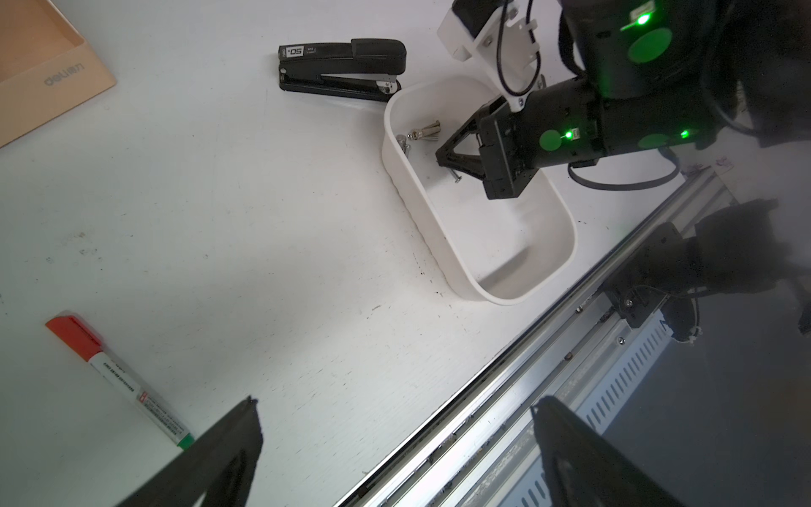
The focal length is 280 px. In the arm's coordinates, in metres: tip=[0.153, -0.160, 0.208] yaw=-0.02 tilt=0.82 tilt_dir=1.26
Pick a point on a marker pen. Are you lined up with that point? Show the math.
Marker pen: pixel (66, 326)
Going straight down, the gripper lands at: (341, 369)
Gap right in the picture ≈ -0.219 m
Gap up in the picture ≈ 0.035 m
Picture right, in the arm's axes = (cos(yaw), sin(yaw)) = (cos(-0.02), sin(-0.02)) = (1.000, -0.020)
Picture up, in the arm's axes = (-sin(yaw), cos(yaw)) = (0.020, 1.000)
Move = gap right * picture right + gap up * picture up = -0.219 * (1.000, -0.020) + 0.035 * (0.020, 1.000) = (-0.218, 0.039) m
Target = tip + move = (0.153, -0.160) + (-0.218, 0.039) = (-0.065, -0.121) m
Length of the move = sqrt((-0.218)^2 + 0.039^2) = 0.221 m
Lined up (within 0.02 m)? 0.221 >= 0.02, so no
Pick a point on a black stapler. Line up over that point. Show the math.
Black stapler: pixel (356, 69)
Going straight down, the gripper lands at: (341, 369)
Gap right in the picture ≈ -0.005 m (measured parallel to the ground, though from here the point appears right of the landing spot)
Gap up in the picture ≈ 0.315 m
Picture right, in the arm's axes = (cos(yaw), sin(yaw)) = (cos(-0.02), sin(-0.02)) = (1.000, -0.020)
Picture up, in the arm's axes = (-sin(yaw), cos(yaw)) = (0.020, 1.000)
Move = gap right * picture right + gap up * picture up = -0.005 * (1.000, -0.020) + 0.315 * (0.020, 1.000) = (0.001, 0.315) m
Target = tip + move = (0.153, -0.160) + (0.001, 0.315) = (0.154, 0.155) m
Length of the move = sqrt(0.001^2 + 0.315^2) = 0.315 m
Lined up before the move (within 0.02 m)? 0.315 >= 0.02, so no
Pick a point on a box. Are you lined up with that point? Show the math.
Box: pixel (66, 60)
Going straight down, the gripper lands at: (341, 369)
Gap right in the picture ≈ -0.253 m
Gap up in the picture ≈ 0.241 m
Picture right, in the arm's axes = (cos(yaw), sin(yaw)) = (cos(-0.02), sin(-0.02)) = (1.000, -0.020)
Picture up, in the arm's axes = (-sin(yaw), cos(yaw)) = (0.020, 1.000)
Move = gap right * picture right + gap up * picture up = -0.253 * (1.000, -0.020) + 0.241 * (0.020, 1.000) = (-0.248, 0.246) m
Target = tip + move = (0.153, -0.160) + (-0.248, 0.246) = (-0.095, 0.086) m
Length of the move = sqrt((-0.248)^2 + 0.246^2) = 0.349 m
Lined up (within 0.02 m)? 0.349 >= 0.02, so no
